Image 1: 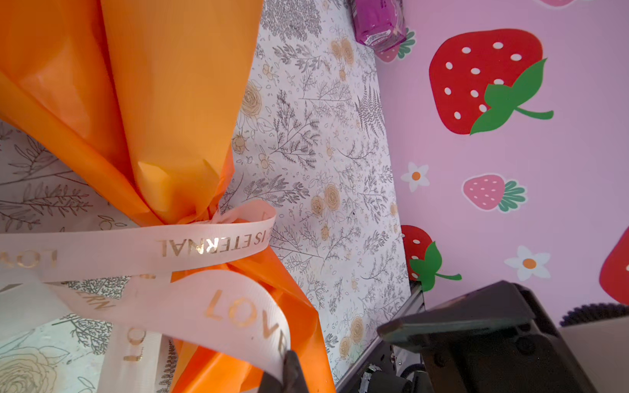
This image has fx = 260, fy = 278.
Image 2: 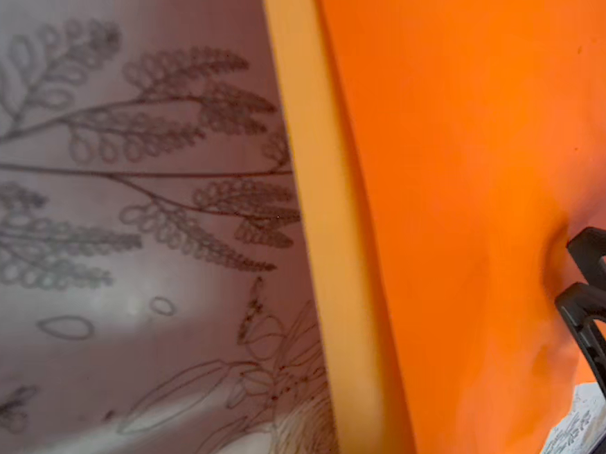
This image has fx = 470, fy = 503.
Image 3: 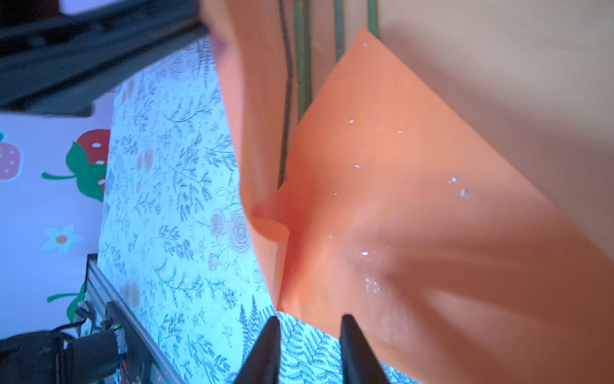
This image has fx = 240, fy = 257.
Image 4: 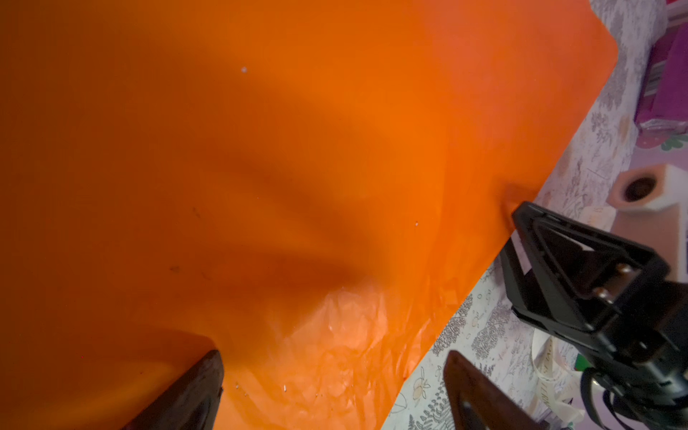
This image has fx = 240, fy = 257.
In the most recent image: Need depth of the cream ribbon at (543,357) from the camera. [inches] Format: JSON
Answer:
{"result_in": 14.0}
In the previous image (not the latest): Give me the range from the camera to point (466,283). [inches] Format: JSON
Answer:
{"result_in": 3.6}
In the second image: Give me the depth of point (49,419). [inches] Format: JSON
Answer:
{"result_in": 3.2}
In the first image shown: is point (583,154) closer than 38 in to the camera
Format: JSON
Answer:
{"result": true}
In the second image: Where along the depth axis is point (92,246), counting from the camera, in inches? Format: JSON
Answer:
{"result_in": 3.0}
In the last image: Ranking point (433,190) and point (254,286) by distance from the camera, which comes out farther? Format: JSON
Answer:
{"result": "point (433,190)"}
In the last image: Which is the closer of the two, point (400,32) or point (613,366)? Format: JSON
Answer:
{"result": "point (400,32)"}
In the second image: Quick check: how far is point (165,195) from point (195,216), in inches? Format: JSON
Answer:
{"result_in": 0.2}
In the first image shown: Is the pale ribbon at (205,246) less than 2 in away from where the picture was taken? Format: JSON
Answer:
{"result": false}
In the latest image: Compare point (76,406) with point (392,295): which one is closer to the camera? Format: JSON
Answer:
{"result": "point (76,406)"}
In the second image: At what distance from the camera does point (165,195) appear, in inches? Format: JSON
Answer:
{"result_in": 3.2}
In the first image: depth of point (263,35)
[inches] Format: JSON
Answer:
{"result_in": 12.9}
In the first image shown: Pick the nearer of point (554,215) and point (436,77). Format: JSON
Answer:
{"result": "point (554,215)"}
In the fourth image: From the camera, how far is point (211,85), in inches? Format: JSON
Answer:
{"result_in": 3.1}
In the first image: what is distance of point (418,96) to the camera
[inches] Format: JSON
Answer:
{"result_in": 24.0}
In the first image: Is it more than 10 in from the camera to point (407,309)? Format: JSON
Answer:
{"result": true}
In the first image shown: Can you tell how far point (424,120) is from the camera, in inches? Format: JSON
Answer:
{"result_in": 24.0}
